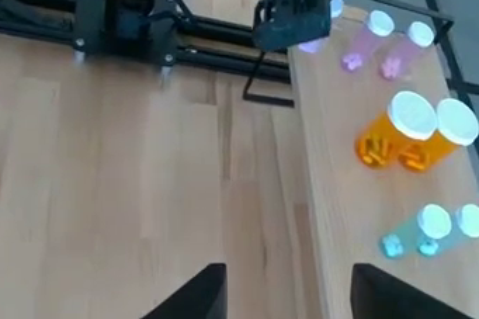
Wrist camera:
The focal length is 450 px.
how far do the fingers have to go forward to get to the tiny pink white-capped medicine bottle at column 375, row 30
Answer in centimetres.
38.0
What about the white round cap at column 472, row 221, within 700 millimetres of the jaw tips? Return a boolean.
true
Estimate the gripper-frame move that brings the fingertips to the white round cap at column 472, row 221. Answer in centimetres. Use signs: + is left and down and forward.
(-17.9, 8.0, 24.8)
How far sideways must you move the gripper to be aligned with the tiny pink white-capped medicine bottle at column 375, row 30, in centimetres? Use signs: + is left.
-12.2
